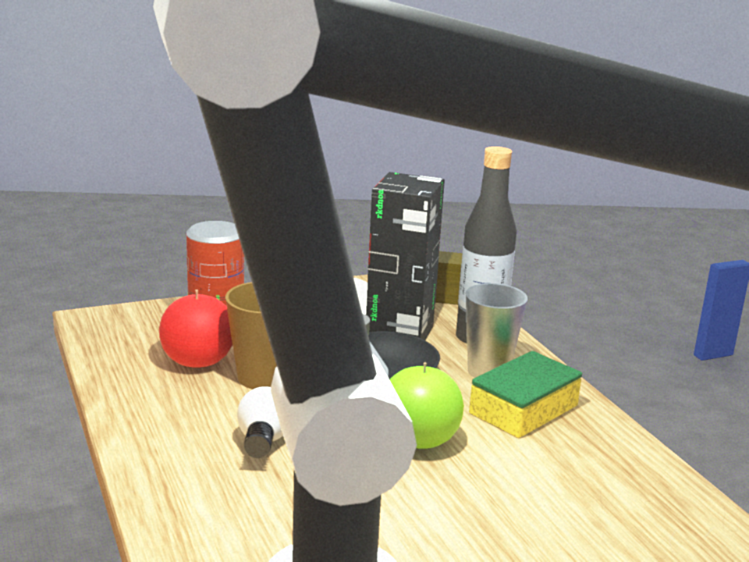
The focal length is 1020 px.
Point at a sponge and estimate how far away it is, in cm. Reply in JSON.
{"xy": [525, 393], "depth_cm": 102.7}
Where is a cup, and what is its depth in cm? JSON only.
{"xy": [492, 325], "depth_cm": 109.5}
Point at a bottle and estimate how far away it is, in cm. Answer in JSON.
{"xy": [488, 233], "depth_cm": 115.5}
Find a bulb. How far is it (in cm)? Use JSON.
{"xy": [258, 422], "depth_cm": 95.5}
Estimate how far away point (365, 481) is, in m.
0.68
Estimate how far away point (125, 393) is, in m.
1.07
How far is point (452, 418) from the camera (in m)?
0.97
